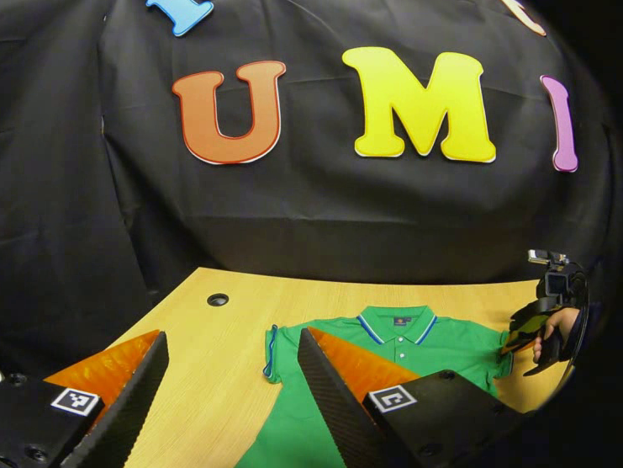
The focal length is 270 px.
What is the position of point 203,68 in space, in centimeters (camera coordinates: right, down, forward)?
(-25.5, -50.7, 54.9)

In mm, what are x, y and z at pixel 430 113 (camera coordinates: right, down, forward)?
(287, -289, 504)

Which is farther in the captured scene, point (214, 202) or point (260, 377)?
point (214, 202)

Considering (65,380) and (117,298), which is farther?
(117,298)

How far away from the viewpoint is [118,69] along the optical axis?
1.586ft

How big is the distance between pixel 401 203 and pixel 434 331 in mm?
323

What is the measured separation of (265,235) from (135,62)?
694 mm

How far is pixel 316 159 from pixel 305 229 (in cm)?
19.1

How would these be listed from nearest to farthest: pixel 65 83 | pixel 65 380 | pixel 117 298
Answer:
pixel 65 380 → pixel 65 83 → pixel 117 298

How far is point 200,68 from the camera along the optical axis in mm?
549

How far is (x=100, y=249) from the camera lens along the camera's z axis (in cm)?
59.1

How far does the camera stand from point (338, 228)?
0.647 m

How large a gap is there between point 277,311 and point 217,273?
239 mm

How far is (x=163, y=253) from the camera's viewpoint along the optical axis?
0.737 m

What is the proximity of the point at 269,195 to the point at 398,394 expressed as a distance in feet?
1.984

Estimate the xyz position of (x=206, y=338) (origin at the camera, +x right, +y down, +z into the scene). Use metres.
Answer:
(-0.193, 0.238, 0.463)

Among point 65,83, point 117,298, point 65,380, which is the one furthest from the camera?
point 117,298

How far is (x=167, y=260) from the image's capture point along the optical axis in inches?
29.37

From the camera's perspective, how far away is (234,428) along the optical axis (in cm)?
27.6

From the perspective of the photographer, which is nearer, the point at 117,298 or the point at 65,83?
the point at 65,83

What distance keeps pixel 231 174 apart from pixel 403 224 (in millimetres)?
444

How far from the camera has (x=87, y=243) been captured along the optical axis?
0.551 meters

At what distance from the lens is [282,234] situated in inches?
26.31
